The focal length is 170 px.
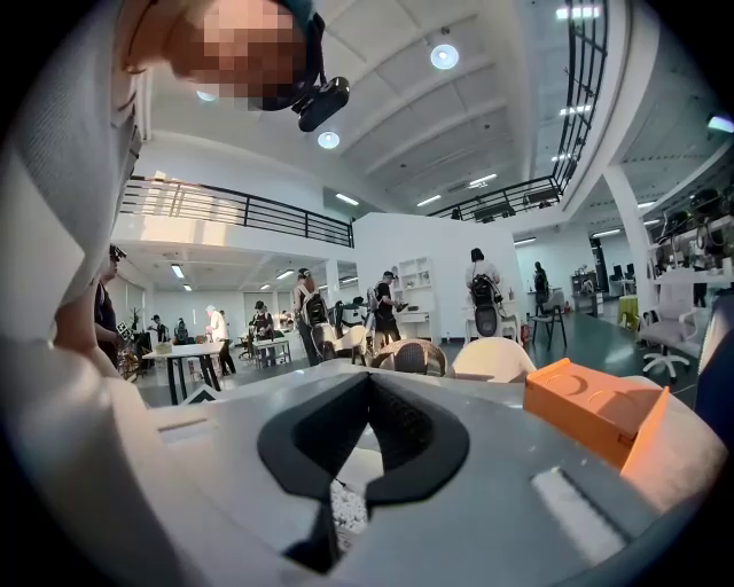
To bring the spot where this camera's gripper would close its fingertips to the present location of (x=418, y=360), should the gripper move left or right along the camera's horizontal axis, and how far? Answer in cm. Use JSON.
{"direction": "right", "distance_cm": 36.1}

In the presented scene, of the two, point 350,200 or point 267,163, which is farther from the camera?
point 350,200

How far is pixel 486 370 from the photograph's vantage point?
1.880ft

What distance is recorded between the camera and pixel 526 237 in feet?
12.037

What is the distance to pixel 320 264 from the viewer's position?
513.6cm

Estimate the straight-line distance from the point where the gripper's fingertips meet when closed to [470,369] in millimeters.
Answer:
701

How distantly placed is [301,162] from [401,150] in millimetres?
3247

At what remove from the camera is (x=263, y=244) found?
3.137 metres

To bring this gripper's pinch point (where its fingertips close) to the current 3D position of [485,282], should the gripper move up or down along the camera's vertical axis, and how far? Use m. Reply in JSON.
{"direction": "up", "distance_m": 0.145}

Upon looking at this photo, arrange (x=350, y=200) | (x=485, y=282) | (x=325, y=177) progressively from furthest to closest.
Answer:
(x=350, y=200) → (x=325, y=177) → (x=485, y=282)

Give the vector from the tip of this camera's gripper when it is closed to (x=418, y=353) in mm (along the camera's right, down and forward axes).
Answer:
(365, 446, 1160)

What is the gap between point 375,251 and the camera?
4.464 meters

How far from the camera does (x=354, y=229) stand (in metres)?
5.033

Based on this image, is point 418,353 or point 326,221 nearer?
point 418,353

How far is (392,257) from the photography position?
13.447 ft

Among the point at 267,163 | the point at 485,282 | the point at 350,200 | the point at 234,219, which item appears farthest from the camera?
the point at 350,200

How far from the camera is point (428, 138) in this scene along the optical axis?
4.291 meters

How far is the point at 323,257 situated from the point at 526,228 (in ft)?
16.843

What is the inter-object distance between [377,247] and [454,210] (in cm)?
272.4

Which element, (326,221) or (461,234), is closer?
(461,234)

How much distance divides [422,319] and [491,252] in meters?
1.793

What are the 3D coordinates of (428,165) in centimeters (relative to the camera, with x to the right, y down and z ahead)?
(211.3, -460.4, 549.6)

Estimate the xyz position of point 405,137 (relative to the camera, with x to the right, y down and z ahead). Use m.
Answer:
(1.076, -4.854, 4.426)

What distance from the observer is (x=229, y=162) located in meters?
2.805

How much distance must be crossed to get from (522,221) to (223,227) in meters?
6.524

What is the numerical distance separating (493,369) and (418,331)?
304.1 cm

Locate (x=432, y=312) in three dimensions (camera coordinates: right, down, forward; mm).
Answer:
(1192, 456, 3247)
